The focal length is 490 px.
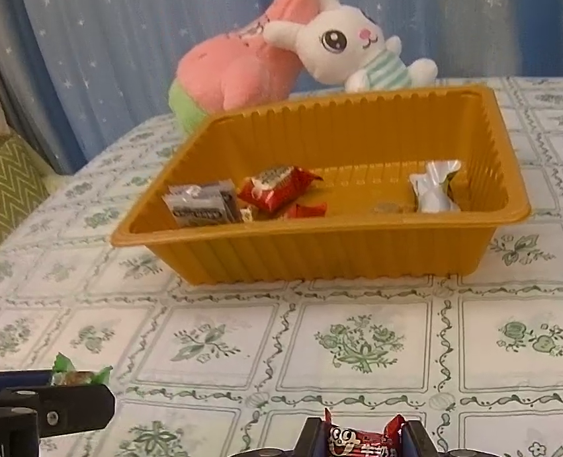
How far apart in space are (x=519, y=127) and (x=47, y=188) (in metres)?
1.232

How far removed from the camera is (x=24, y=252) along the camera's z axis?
1.687 ft

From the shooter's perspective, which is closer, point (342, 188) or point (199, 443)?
point (199, 443)

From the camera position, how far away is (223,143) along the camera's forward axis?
1.587 feet

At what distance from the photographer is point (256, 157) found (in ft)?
1.622

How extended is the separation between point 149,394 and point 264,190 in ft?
0.640

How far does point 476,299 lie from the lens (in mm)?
287

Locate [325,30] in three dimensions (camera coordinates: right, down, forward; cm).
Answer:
(4.3, -22.7, 53.4)

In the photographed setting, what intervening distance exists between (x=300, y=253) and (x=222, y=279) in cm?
7.2

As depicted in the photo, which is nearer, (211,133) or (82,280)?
(82,280)

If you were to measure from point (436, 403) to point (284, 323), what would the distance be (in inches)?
4.57

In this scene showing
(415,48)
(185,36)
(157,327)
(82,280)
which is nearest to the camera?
(157,327)

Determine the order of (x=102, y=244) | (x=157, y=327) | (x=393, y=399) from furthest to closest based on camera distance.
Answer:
(x=102, y=244) → (x=157, y=327) → (x=393, y=399)

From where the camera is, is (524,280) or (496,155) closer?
(524,280)

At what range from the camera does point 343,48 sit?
20.89 inches

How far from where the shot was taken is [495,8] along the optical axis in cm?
62.4

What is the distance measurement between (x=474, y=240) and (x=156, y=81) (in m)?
0.998

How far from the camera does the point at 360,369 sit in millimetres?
263

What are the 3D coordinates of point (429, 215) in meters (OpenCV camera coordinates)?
(0.082, -0.008, 0.267)

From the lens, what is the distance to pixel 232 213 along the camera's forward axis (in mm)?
318

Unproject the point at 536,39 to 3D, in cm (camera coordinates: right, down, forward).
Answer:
(39.2, -32.5, 68.7)

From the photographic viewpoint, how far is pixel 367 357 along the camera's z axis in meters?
0.269

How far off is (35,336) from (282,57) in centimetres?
40.2
